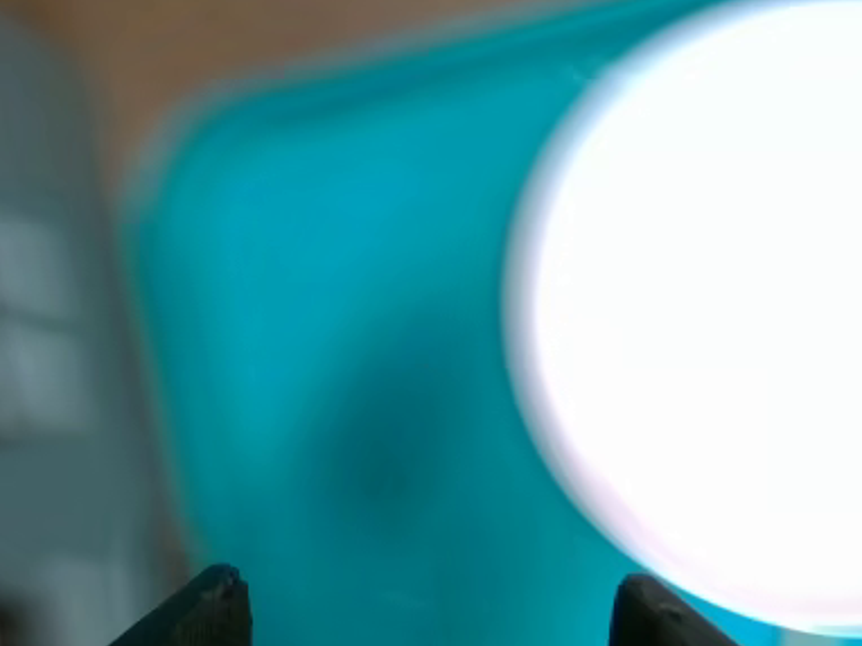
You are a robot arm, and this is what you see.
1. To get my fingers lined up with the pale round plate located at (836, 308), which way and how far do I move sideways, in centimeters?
I'd say 12.7 cm right.
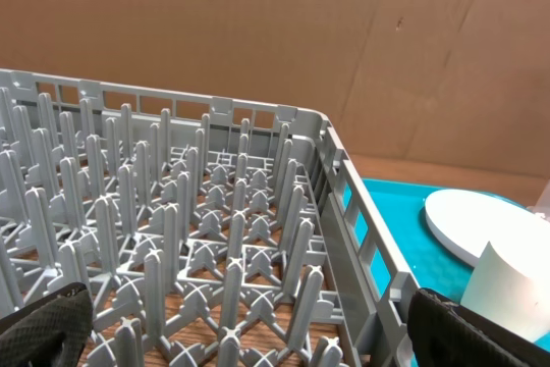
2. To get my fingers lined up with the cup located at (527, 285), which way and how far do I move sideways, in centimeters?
I'd say 20.3 cm right.
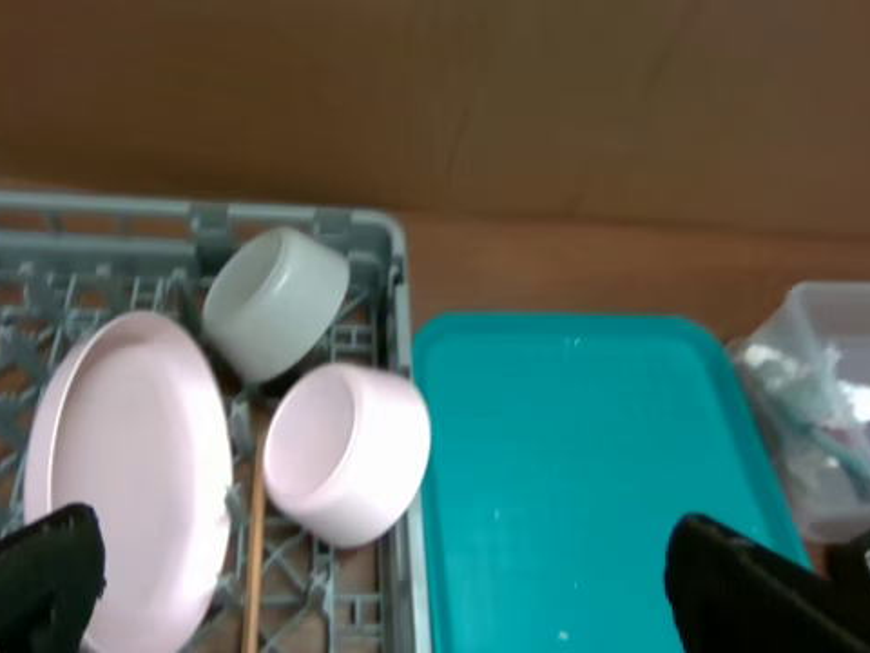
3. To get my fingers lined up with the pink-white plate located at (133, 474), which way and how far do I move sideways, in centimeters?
I'd say 14.4 cm left.
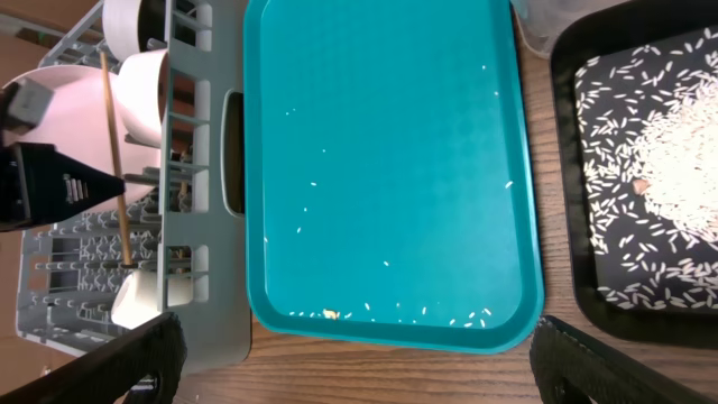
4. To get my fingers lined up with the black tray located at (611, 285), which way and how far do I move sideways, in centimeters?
I'd say 16.0 cm right.
